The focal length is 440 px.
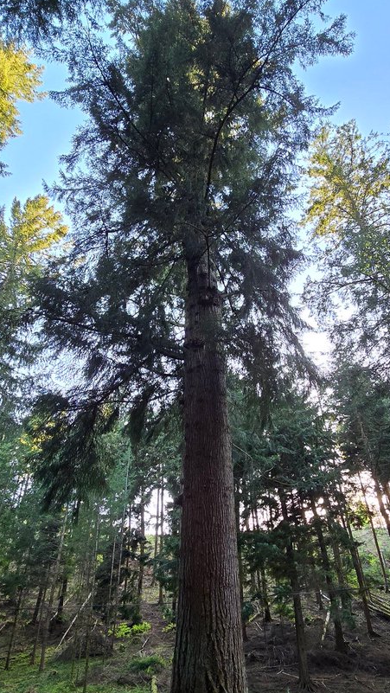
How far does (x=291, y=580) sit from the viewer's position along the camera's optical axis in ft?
41.0

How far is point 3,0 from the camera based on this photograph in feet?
16.3

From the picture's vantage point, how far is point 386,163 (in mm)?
12540

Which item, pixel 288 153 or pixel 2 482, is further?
pixel 2 482

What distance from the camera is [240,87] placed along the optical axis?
617 cm

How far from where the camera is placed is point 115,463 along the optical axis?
8.19 m

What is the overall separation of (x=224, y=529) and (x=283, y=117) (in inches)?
233

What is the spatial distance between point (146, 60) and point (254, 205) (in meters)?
2.62

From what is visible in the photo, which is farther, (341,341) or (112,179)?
(341,341)

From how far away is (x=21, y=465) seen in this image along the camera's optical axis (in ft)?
54.3

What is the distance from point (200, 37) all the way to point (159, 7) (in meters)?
1.78

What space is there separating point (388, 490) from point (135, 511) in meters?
12.2

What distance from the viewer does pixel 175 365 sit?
7.27 meters

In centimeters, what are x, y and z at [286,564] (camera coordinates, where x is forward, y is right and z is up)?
(1260, 267, -636)

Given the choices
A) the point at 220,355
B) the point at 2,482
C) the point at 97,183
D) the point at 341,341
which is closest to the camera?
the point at 220,355

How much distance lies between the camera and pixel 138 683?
13788mm

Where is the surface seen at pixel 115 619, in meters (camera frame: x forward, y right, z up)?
(19.15, -3.57, -12.21)

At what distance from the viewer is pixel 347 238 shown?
10534mm

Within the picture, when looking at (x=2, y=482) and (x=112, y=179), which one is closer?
(x=112, y=179)

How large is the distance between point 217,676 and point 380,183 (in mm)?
12701

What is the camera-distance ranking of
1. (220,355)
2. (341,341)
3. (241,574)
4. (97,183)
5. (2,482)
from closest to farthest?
(220,355) → (97,183) → (341,341) → (241,574) → (2,482)

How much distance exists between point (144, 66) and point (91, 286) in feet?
11.0

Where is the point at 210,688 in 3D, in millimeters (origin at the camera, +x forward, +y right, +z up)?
(4054, 147, -3243)
